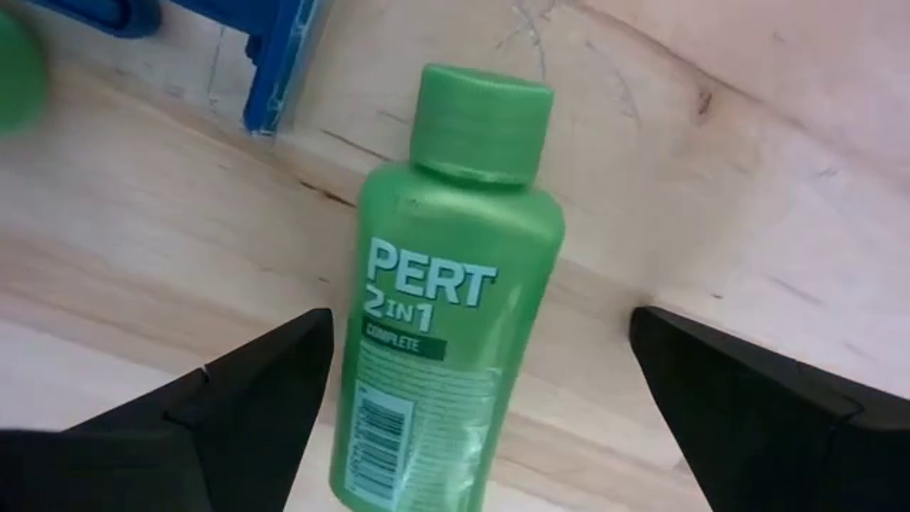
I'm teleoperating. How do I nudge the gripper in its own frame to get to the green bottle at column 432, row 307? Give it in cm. left 1.4, up 2.0, back 2.7
